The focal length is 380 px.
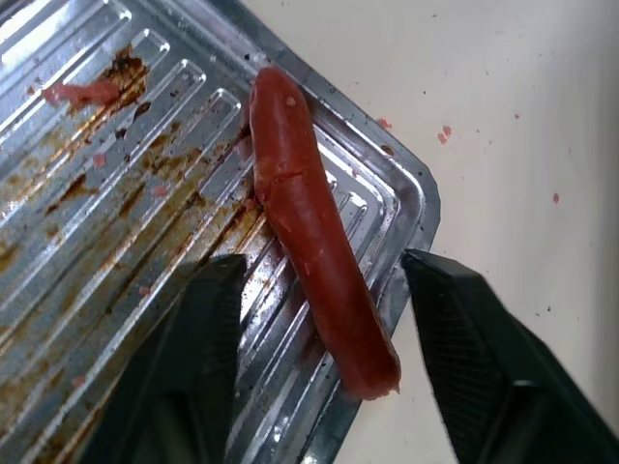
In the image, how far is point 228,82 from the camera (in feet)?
0.39

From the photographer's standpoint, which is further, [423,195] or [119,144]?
[423,195]

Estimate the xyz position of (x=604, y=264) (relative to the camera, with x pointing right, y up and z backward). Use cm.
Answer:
(13.1, -1.4, -16.6)

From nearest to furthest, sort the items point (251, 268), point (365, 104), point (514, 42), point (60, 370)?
point (60, 370)
point (251, 268)
point (365, 104)
point (514, 42)

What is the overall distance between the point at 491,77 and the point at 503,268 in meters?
0.08

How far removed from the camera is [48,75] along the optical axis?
10.1cm

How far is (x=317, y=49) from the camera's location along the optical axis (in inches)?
5.18

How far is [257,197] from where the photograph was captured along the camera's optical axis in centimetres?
11.5

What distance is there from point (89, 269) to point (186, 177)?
1.37 inches

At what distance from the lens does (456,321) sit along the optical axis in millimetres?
73

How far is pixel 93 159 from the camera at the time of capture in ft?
0.33

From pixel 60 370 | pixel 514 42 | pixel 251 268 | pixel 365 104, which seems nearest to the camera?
pixel 60 370

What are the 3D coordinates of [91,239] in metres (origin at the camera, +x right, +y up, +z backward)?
(-0.054, -0.002, -0.097)

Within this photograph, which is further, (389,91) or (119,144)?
(389,91)

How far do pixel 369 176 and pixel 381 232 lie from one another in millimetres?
20

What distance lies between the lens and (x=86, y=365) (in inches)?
3.55

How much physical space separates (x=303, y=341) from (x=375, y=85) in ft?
0.30

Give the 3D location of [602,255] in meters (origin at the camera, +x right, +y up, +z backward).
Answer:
(0.131, -0.010, -0.167)

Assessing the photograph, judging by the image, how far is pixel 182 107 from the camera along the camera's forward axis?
113 millimetres

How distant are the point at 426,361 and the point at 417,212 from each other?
53mm

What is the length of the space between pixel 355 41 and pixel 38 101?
0.10 metres

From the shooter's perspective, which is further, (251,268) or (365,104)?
(365,104)

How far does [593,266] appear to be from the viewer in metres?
0.16
